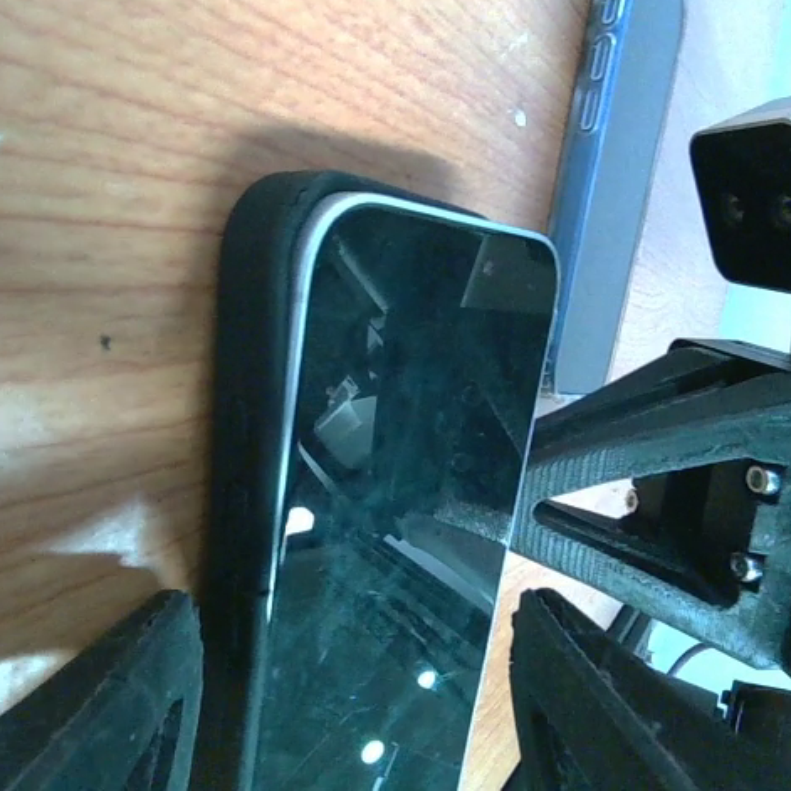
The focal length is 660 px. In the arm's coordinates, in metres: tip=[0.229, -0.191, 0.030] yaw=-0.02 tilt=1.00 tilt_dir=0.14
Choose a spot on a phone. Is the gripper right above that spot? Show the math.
Phone: at (380, 346)
Spot straight below the gripper: (305, 608)
Offset right in the picture ≈ 0.016 m
Offset up in the picture ≈ 0.037 m
Picture right, in the arm's axes = (cos(yaw), sin(yaw)) = (cos(-0.02), sin(-0.02)) = (1.000, -0.020)
Picture up, in the arm's axes = (-sin(yaw), cos(yaw)) = (0.020, 1.000)
Move = offset right × picture right + offset up × picture up = 0.016 × (1.000, -0.020) + 0.037 × (0.020, 1.000) = (0.017, 0.037) m
Target = tip + move = (0.229, -0.191) + (0.017, 0.037) = (0.246, -0.154) m
Distance to move = √(0.017² + 0.037²) = 0.041 m
Lined up (within 0.02 m)? 0.041 ≥ 0.02, so no
